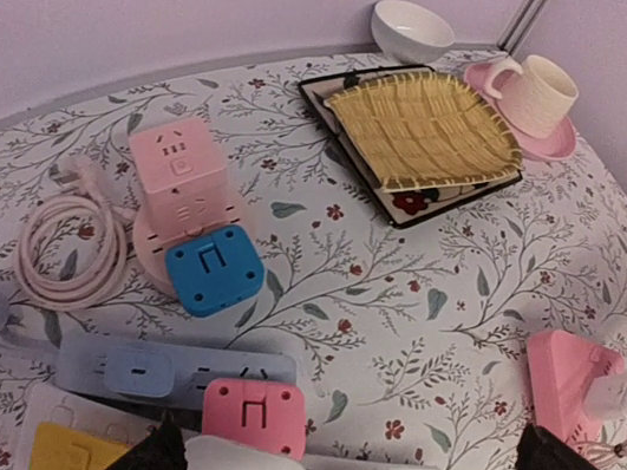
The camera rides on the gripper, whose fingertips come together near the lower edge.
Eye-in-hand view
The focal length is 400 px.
To center on the socket at <144, 372>, the arm must translate left.
The along-axis distance from the fingertips to the socket at <144, 372> works out to 4 in.
